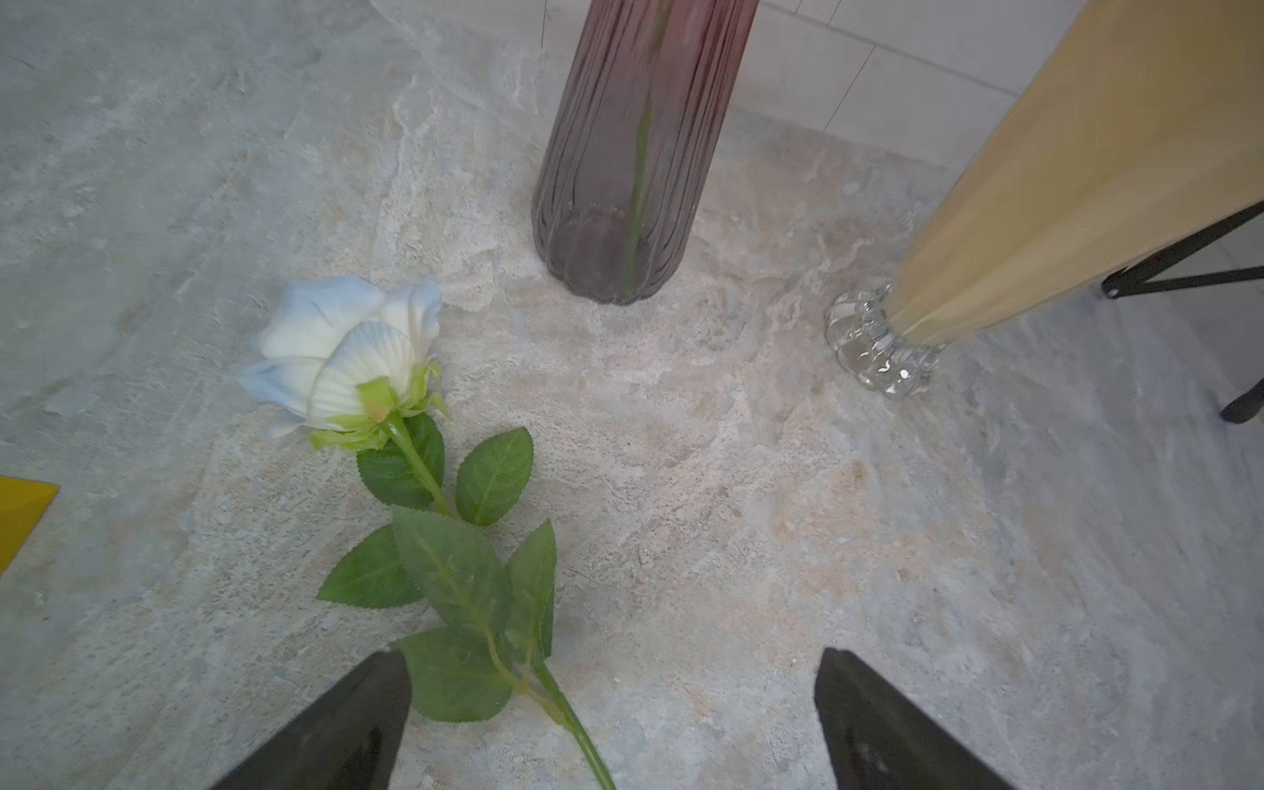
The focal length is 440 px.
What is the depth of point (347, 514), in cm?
19.9
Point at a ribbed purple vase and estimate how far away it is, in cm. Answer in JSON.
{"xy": [656, 64], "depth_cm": 19.5}
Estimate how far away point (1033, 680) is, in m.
0.25
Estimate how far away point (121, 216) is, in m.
0.23
